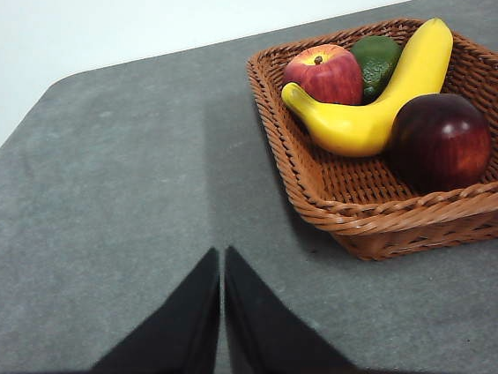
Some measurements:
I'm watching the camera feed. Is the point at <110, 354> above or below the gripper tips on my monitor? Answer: Below.
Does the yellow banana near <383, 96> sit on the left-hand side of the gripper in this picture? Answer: No.
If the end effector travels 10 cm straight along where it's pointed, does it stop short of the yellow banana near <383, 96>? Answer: Yes.
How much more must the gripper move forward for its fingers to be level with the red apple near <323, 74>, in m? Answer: 0.231 m.
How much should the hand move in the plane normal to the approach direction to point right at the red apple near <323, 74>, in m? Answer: Right: 0.083 m; up: 0.023 m.
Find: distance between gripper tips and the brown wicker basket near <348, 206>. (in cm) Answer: 10.6 cm.
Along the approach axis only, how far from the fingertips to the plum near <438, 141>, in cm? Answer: 13.3 cm.
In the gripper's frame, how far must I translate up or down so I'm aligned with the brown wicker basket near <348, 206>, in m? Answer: Down: 0.023 m.
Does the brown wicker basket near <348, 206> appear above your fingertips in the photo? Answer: Yes.
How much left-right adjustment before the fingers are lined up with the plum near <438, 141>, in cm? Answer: Right: 13.3 cm.
